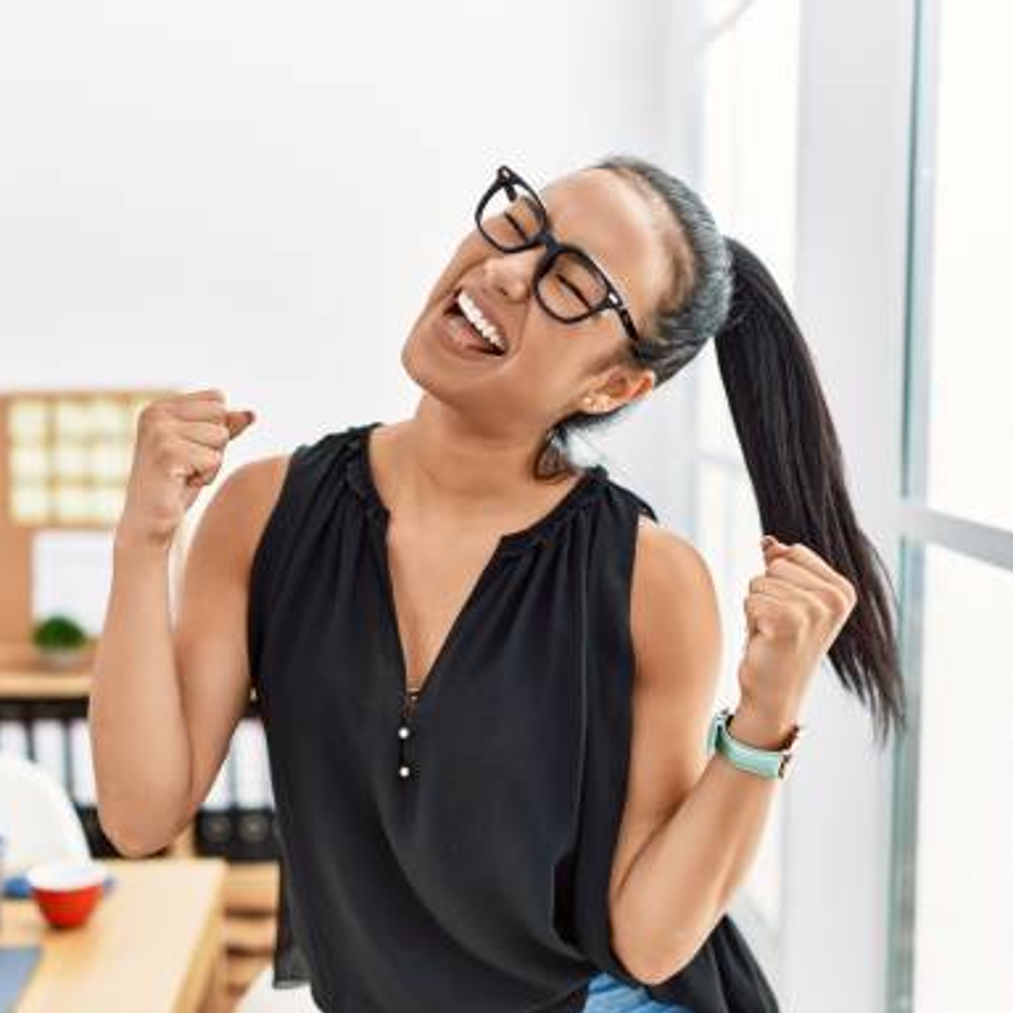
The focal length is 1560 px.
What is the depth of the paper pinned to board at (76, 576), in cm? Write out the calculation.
Opposite edges: (91, 530), (91, 636)
Actual size ~ 22.9 cm
Size in pixels = 636 - 530 = 106 px
Distance from the camera = focal length * actual size / size in pixels = 1560 * 22.9 / 106 = 337.0 cm
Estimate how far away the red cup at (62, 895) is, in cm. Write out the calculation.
Opposite edges: (27, 881), (108, 881)
Actual size ~ 9.7 cm
Size in pixels = 108 - 27 = 81 px
Distance from the camera = focal length * actual size / size in pixels = 1560 * 9.7 / 81 = 186.8 cm
